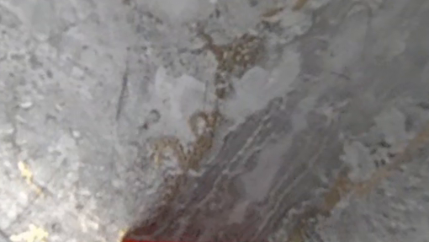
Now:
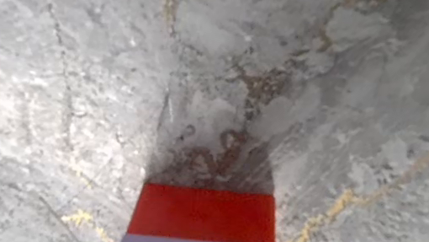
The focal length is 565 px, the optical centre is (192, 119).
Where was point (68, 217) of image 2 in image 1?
[18, 235]
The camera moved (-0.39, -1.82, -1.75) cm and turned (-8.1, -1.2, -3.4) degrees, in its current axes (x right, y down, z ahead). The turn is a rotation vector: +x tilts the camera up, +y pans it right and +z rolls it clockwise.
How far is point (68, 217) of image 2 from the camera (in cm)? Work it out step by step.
Match in image 1: (18, 235)
Lens distortion: small, but non-square pixels can throw off triangulation
Estimated depth: about 13.5 cm
